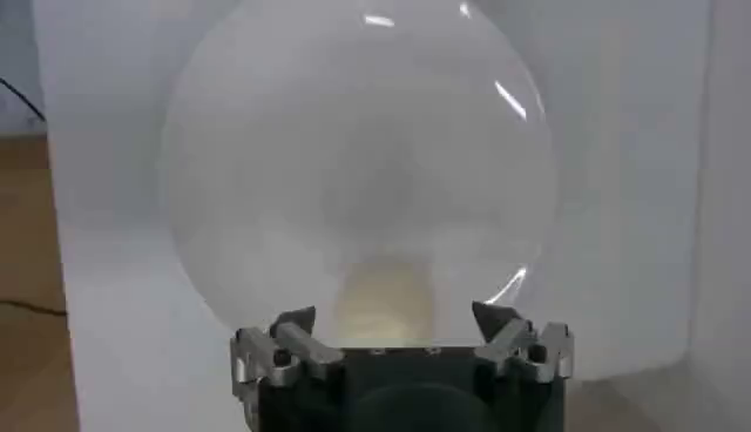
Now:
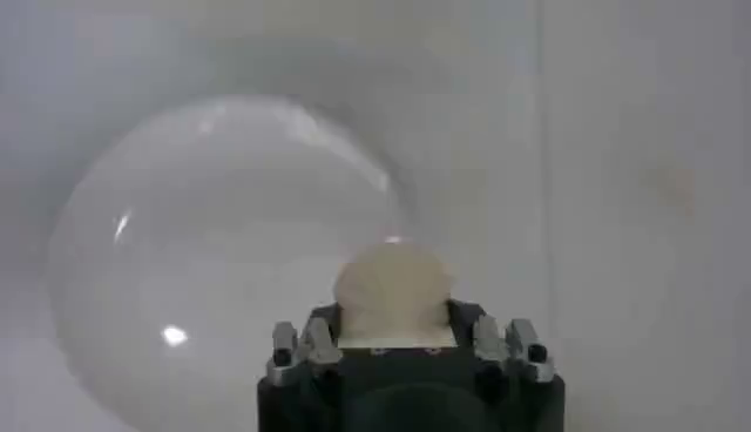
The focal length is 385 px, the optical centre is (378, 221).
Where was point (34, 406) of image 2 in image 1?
[142, 308]
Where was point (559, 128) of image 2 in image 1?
[733, 42]
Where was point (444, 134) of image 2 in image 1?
[592, 41]
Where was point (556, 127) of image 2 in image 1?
[730, 40]
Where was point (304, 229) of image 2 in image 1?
[430, 139]
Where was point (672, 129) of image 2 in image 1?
out of view
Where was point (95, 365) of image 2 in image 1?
[203, 270]
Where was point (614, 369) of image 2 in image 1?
out of view
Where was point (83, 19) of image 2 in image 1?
out of view
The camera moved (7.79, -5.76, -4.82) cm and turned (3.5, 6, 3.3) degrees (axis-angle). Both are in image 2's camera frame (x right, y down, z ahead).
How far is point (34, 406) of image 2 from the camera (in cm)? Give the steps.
Same point in image 1: (142, 308)
Lens distortion: small
Corrected for the turn = (142, 308) rotated by (-3.5, -6, -3.3) degrees = (84, 357)
Shift in x = 84 − 34 = 50 px
Pixels from centre = 84 − 378 = -294 px
Depth = (focal length × move right − pixels from centre × move ahead) ÷ shift = (385 × 7.79 − (-294) × (-4.82)) ÷ 50 = (2999.15 − 1417.08) ÷ 50 = 1582.07 ÷ 50 = 31.6 cm
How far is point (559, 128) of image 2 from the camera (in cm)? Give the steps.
Same point in image 1: (733, 42)
Lens distortion: small
Corrected for the turn = (733, 42) rotated by (-3.5, -6, -3.3) degrees = (648, 66)
Shift in x = 648 − 559 = 89 px
Pixels from centre = 648 − 378 = 270 px
Depth = (focal length × move right − pixels from centre × move ahead) ÷ shift = (385 × 7.79 − 270 × (-4.82)) ÷ 89 = (2999.15 − (-1301.4)) ÷ 89 = 4300.55 ÷ 89 = 48.3 cm
